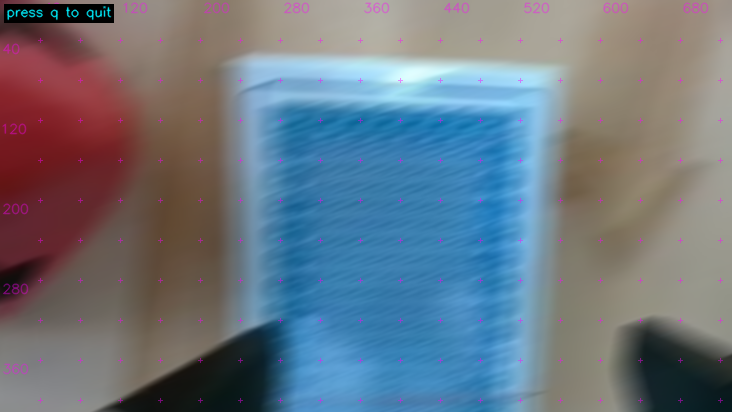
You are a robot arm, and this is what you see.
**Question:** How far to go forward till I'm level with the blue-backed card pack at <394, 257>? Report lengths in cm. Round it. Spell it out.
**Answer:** two centimetres

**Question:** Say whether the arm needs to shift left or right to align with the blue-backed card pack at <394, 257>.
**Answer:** left

